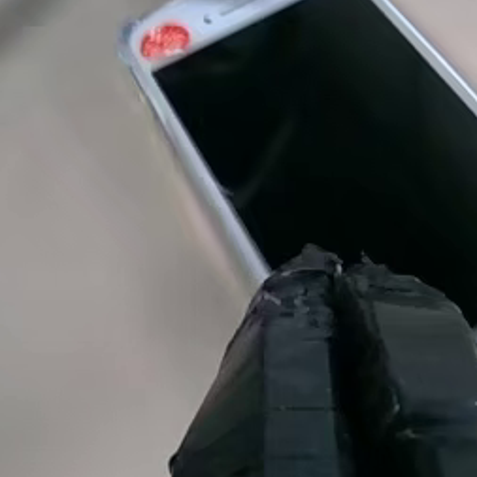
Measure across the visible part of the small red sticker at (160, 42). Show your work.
Physical size ≈ 1.1 cm
Opposite edges: (141, 53), (186, 30)
Apparent size = sqrt((186 - 141)^2 + (53 - 30)^2) = 51 px
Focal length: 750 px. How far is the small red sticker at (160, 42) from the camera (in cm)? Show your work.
Depth = focal length * physical size / apparent size = 750 * 1.1 / 51 = 16.2 cm
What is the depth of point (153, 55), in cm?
15.9
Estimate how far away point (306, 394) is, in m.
0.066
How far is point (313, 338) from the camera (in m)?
0.074
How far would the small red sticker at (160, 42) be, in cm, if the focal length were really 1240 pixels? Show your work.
Depth = focal length * physical size / apparent size = 1240 * 1.1 / 51 = 26.7 cm
